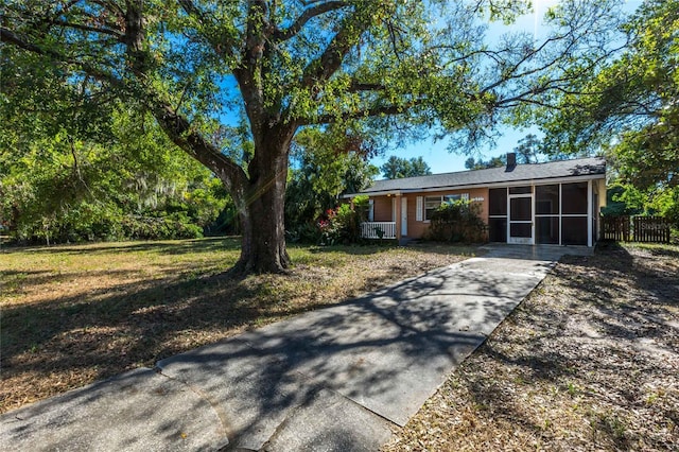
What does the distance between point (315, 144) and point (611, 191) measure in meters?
32.8

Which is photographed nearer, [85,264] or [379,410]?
[379,410]

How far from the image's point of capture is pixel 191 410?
7.64ft

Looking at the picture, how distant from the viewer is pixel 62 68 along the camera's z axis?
14.2 feet

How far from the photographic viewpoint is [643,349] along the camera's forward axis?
11.1 feet

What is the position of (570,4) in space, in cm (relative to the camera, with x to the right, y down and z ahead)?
(522, -501, 703)

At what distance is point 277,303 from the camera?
517 cm

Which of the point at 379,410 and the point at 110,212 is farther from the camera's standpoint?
the point at 110,212

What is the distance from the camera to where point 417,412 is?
7.59 feet

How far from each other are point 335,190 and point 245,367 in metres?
13.8

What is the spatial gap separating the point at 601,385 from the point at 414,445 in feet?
6.27

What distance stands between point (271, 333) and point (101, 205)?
9.62 m

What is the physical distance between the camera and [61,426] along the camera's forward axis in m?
2.16

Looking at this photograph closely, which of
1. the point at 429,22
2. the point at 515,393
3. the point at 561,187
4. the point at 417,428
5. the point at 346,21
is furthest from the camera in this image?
the point at 561,187

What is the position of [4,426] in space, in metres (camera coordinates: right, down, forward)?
(-2.33, 1.39, 2.16)

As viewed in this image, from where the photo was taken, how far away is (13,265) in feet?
32.4

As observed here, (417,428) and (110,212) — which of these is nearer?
(417,428)

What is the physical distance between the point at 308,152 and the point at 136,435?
13504 millimetres

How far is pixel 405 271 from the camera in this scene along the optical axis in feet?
25.9

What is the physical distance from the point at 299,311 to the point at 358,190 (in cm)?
1333

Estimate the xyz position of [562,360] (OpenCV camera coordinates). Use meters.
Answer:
(2.27, 1.36, 3.15)

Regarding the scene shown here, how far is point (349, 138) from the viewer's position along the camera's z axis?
10812 mm

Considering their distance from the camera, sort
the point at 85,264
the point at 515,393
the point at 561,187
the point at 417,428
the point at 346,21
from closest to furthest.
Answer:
the point at 417,428
the point at 515,393
the point at 346,21
the point at 85,264
the point at 561,187
